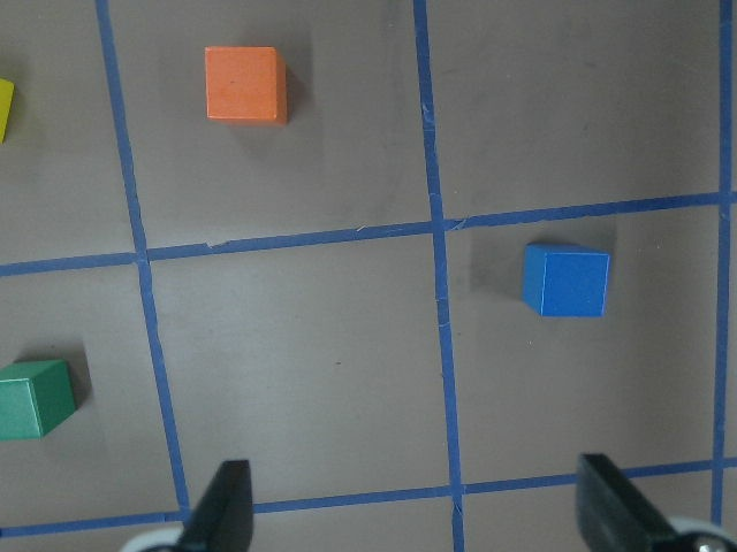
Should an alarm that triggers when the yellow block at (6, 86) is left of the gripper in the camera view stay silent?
no

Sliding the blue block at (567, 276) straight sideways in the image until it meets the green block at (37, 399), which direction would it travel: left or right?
left

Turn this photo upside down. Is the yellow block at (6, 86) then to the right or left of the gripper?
right

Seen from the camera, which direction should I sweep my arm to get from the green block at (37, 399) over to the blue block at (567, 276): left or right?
right

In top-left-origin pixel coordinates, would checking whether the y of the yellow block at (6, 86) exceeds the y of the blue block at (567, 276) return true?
no

